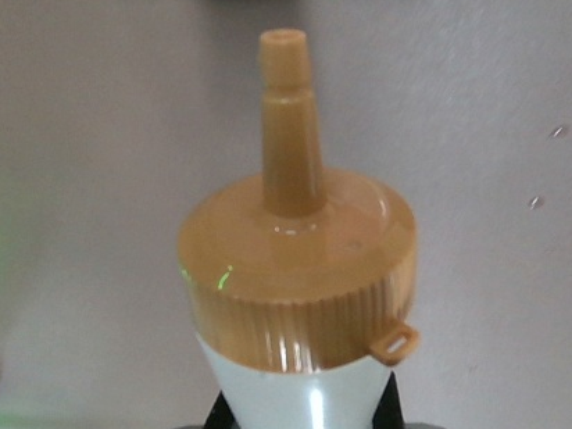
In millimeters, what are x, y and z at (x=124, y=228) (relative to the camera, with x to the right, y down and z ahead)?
(-128, 11, 447)

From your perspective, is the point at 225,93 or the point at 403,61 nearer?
the point at 403,61

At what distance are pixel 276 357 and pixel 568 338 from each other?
470 millimetres

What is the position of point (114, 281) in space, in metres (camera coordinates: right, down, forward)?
(-0.150, 0.058, 0.495)

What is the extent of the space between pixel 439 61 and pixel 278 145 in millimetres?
242

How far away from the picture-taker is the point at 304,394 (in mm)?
115

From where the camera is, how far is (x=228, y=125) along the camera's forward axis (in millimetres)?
367

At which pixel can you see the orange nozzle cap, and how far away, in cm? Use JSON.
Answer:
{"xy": [293, 240], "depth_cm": 11.3}

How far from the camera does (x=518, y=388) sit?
55.1 centimetres

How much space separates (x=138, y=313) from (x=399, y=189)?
0.281 metres

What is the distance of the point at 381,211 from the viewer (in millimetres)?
118

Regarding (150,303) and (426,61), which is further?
(150,303)

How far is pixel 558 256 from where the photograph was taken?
415 millimetres

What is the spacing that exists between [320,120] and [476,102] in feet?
0.336

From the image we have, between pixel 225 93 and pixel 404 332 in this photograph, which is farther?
pixel 225 93

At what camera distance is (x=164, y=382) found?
608mm

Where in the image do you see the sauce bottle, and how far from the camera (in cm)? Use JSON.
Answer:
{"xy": [303, 324], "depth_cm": 10.6}

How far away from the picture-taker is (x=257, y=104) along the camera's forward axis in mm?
353

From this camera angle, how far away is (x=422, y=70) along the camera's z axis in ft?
1.055
